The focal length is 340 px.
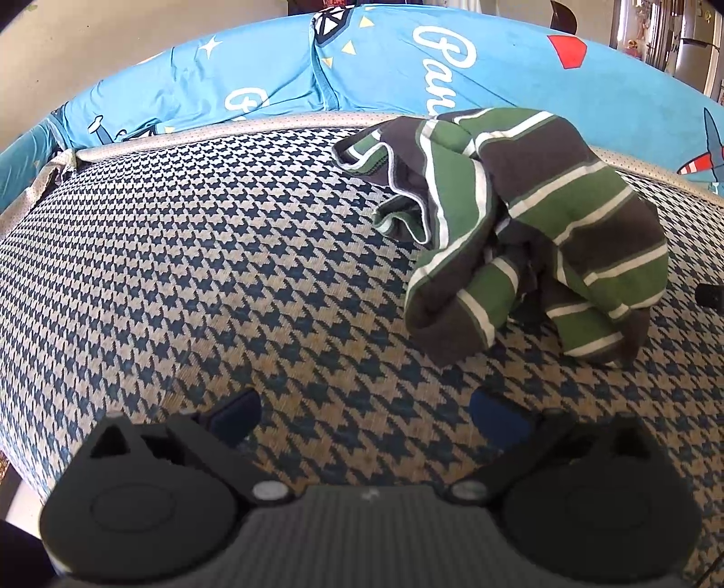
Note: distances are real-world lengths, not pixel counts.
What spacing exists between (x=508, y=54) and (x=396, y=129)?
290mm

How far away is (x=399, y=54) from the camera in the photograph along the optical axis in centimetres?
34.2

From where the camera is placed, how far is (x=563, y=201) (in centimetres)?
16.1

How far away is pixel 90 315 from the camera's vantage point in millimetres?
230

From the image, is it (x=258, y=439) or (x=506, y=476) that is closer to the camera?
(x=506, y=476)

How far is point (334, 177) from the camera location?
1.028 ft

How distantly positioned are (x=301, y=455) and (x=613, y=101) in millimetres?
535

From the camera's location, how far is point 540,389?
0.17 metres

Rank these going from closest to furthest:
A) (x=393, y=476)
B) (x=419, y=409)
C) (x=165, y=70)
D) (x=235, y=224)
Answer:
1. (x=393, y=476)
2. (x=419, y=409)
3. (x=235, y=224)
4. (x=165, y=70)

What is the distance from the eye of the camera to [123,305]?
234 mm

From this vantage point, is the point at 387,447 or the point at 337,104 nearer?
the point at 387,447

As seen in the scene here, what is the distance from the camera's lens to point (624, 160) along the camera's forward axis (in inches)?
12.80

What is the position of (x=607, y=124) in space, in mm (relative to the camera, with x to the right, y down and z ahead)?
(327, -257, 321)

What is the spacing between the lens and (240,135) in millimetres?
408

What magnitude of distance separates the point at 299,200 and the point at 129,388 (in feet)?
0.71

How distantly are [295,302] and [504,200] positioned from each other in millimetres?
148

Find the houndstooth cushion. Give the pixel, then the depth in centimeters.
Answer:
(204, 272), 25.3 centimeters

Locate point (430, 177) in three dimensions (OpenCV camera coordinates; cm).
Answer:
(3.5, -7.9, 18.3)
